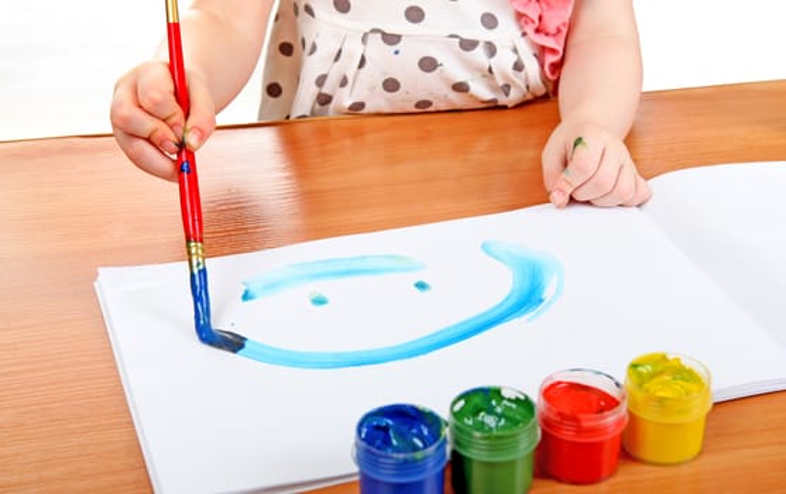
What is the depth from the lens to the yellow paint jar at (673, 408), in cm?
66.8
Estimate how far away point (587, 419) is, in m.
0.66
